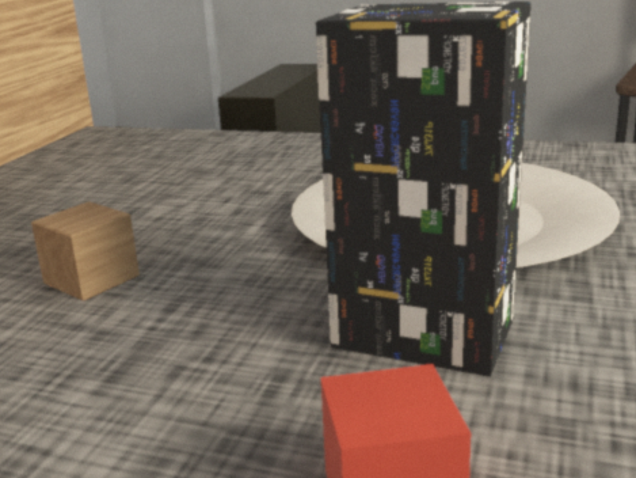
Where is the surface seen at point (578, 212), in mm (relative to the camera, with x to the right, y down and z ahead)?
(193, -20, 582)

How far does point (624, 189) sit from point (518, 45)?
331mm

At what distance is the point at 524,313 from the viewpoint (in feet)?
1.532

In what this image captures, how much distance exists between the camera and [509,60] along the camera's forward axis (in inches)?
13.82

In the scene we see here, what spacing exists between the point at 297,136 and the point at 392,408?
59.4 centimetres

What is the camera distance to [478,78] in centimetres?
34.9

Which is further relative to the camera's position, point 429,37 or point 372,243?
point 372,243

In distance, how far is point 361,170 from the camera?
1.275 feet

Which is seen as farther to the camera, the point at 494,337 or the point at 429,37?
the point at 494,337

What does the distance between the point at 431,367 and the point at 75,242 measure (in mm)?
268

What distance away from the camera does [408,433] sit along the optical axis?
28.7 cm

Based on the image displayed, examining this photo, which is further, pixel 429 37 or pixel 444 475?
pixel 429 37

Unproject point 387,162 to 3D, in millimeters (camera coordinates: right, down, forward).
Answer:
(34, -38, 381)

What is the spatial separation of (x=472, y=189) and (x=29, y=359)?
0.269 metres

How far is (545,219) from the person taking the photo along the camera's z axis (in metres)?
0.590

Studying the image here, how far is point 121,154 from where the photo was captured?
836mm

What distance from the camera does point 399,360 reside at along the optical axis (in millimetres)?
424
